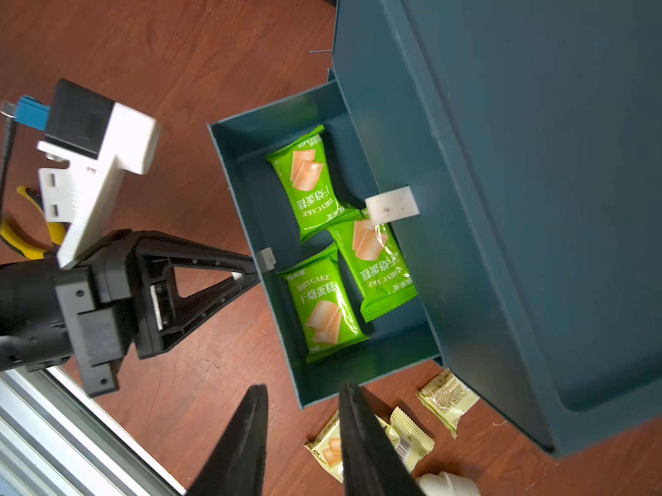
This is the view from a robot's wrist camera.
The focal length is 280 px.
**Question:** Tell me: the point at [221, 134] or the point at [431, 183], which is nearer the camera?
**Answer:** Of the point at [221, 134] and the point at [431, 183], the shallower in depth is the point at [431, 183].

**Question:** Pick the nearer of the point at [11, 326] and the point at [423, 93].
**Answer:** The point at [11, 326] and the point at [423, 93] differ in depth, and the closer of them is the point at [423, 93].

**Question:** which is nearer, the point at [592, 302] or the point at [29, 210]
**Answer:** Of the point at [592, 302] and the point at [29, 210], the one in front from the camera's view is the point at [592, 302].

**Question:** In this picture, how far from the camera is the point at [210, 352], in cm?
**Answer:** The camera is separated from the point at [210, 352] by 30.4 centimeters.

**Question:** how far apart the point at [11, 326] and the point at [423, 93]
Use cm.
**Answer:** The point at [11, 326] and the point at [423, 93] are 21.8 centimeters apart.

